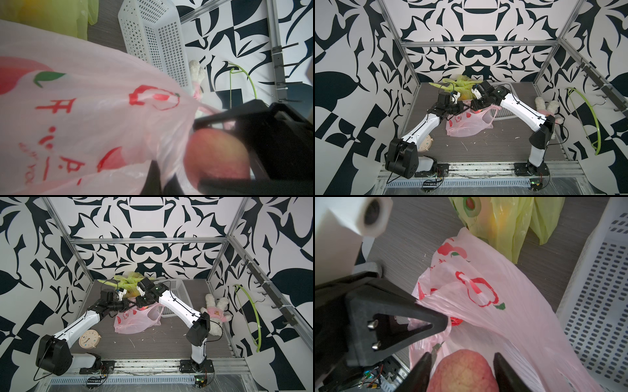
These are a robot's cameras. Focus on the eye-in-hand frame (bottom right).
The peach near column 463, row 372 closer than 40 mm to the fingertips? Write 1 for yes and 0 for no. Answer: 1
